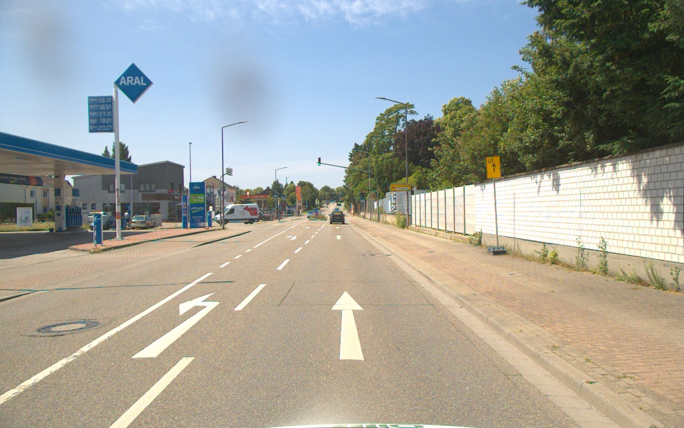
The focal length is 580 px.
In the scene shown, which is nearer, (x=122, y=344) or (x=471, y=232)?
(x=122, y=344)

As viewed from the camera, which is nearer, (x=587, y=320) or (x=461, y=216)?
(x=587, y=320)

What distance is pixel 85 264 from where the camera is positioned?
18.9 meters

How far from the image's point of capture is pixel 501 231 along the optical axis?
18933 millimetres

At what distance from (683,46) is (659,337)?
4.22 meters

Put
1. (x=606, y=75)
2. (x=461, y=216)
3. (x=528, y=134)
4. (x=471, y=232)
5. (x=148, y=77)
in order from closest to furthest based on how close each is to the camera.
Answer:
(x=606, y=75), (x=528, y=134), (x=471, y=232), (x=461, y=216), (x=148, y=77)

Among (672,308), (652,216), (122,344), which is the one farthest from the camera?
(652,216)

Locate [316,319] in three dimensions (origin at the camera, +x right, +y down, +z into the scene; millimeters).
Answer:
(-434, 1454, 8101)

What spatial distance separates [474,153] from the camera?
20.9 meters

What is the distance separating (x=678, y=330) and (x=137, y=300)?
27.7 feet

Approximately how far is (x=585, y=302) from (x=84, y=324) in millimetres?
7220

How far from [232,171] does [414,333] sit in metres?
66.6

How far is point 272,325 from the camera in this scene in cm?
757

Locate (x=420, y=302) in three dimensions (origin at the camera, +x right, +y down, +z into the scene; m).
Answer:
(1.21, 1.44, 9.48)

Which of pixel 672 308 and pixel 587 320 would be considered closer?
pixel 587 320

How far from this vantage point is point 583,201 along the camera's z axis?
41.5ft

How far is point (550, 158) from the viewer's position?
580 inches

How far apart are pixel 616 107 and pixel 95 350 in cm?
926

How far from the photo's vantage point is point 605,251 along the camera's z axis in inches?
458

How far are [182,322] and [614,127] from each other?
903 cm

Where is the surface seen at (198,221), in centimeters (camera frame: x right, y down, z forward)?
(-1240, 88, 4786)

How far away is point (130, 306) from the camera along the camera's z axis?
9557 mm

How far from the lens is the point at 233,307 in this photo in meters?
9.09
